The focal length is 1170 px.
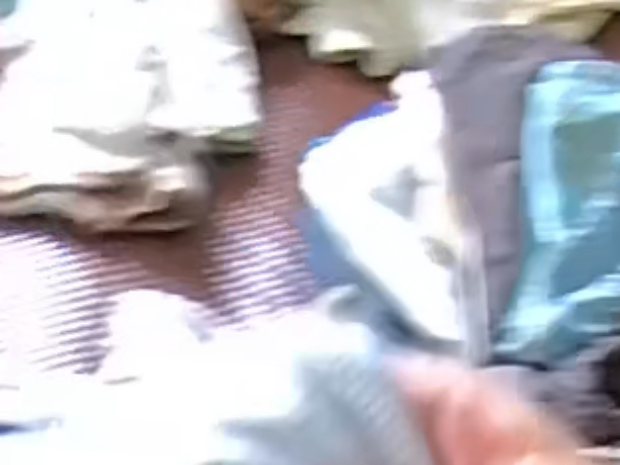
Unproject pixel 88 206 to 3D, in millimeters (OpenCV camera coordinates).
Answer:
(-110, -13, 601)

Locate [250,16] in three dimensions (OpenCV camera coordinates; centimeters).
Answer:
(-3.6, -13.1, 71.7)

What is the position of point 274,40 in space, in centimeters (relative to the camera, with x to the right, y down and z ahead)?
(-2.2, -11.9, 73.1)

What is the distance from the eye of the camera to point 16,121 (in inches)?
25.22

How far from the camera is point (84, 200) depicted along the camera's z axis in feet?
1.98

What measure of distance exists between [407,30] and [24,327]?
0.982ft

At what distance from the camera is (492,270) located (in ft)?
1.70

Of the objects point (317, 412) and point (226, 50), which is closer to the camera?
point (317, 412)

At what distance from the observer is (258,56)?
70.4 cm

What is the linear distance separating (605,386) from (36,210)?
32.3cm

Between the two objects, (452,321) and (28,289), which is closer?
(452,321)

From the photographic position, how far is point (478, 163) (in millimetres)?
549

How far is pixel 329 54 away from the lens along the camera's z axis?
72.0 centimetres

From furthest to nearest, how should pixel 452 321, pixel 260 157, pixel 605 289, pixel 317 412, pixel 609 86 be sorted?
pixel 260 157 > pixel 609 86 > pixel 452 321 > pixel 605 289 > pixel 317 412

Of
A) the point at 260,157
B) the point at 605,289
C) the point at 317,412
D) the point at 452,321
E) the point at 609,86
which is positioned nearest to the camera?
the point at 317,412

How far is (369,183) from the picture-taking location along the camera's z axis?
0.57 m

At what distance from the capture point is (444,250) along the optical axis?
0.54 metres

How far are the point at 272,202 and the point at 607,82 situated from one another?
7.58 inches

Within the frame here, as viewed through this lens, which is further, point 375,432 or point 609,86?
point 609,86

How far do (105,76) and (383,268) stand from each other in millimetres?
220

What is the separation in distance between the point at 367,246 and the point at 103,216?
0.465 feet

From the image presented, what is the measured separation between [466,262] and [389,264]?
36mm

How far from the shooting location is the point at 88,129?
2.085 ft
